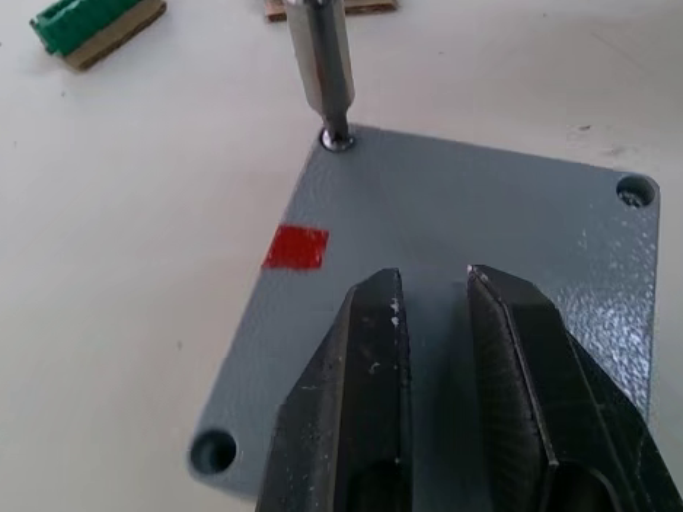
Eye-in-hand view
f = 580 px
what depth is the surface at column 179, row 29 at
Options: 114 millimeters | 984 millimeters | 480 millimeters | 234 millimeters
234 millimeters
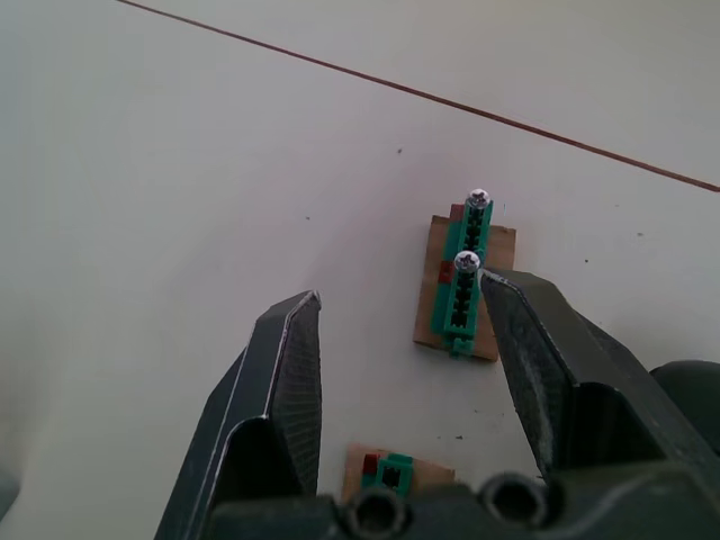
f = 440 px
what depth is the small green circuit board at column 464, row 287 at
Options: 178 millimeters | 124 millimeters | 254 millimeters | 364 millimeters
124 millimeters
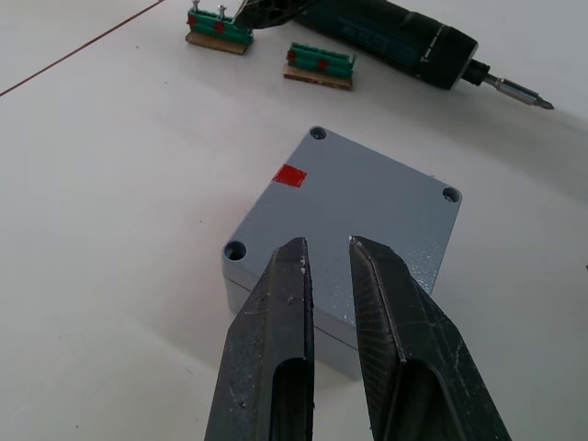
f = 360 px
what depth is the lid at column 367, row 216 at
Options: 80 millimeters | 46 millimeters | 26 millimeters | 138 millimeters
138 millimeters
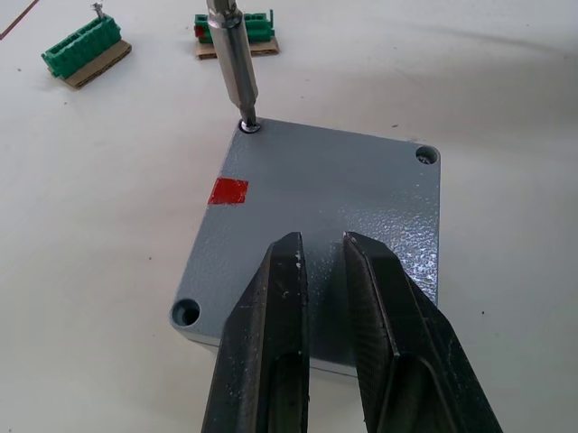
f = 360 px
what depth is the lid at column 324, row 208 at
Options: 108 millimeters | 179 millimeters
108 millimeters
